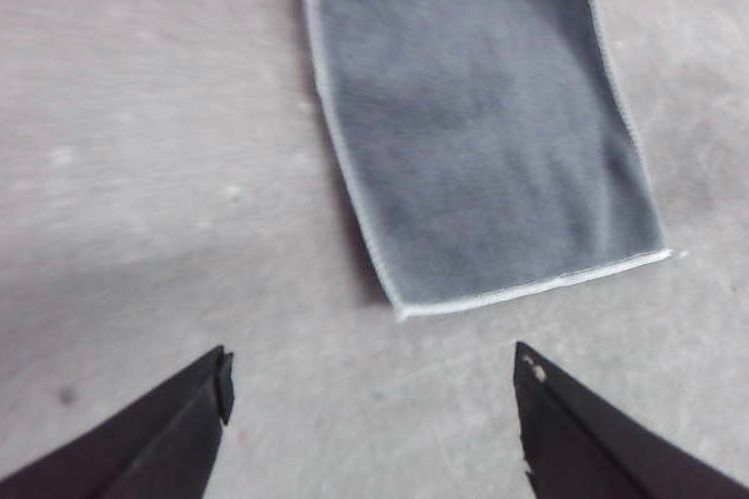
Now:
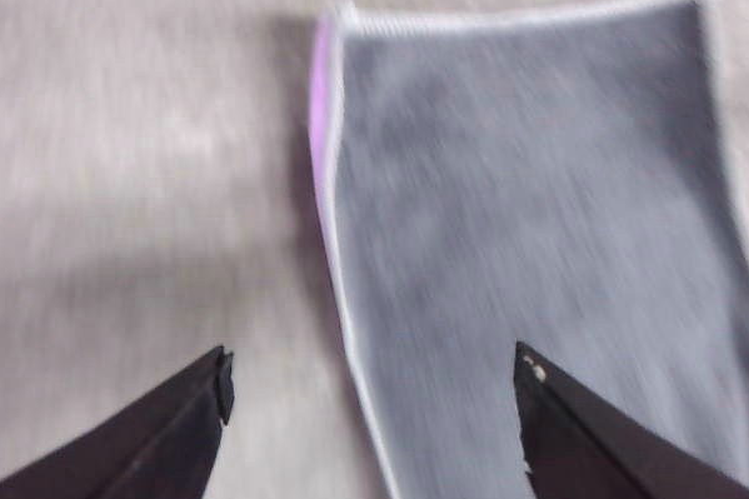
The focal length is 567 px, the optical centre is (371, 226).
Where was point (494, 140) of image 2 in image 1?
[427, 1]
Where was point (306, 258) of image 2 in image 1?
[302, 44]
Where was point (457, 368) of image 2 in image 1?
[394, 119]
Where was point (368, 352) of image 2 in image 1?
[338, 100]
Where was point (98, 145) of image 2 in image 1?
out of view
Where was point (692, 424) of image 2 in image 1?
[562, 189]
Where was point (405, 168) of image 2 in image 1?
[366, 7]
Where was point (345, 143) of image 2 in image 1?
out of view
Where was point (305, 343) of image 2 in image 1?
[300, 88]
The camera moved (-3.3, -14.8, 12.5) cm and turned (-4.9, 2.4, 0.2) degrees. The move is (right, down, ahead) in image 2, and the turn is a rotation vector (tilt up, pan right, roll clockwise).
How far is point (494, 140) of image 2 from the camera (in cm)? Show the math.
Same point in image 1: (427, 1)
Lens distortion: small
With the camera's turn undone = (427, 1) rotated by (4.9, -2.4, -0.2) degrees = (404, -57)
Disparity in y = -57 - 140 = -197 px
Pixels from centre = -57 - 226 = -283 px
Depth = (focal length * move down - pixels from centre * move ahead) / disparity = (567 * (-14.8) - (-283) * 12.5) / (-197) = (-8391.6 - (-3537.5)) / (-197) = -4854.1 / (-197) = 24.6 cm
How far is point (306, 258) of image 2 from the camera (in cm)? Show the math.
Same point in image 1: (302, 44)
Lens distortion: small
With the camera's turn undone = (302, 44) rotated by (4.9, -2.4, -0.2) degrees = (274, -12)
Disparity in y = -12 - 258 = -270 px
Pixels from centre = -12 - 226 = -238 px
Depth = (focal length * move down - pixels from centre * move ahead) / disparity = (567 * (-14.8) - (-238) * 12.5) / (-270) = (-8391.6 - (-2975)) / (-270) = -5416.6 / (-270) = 20.1 cm
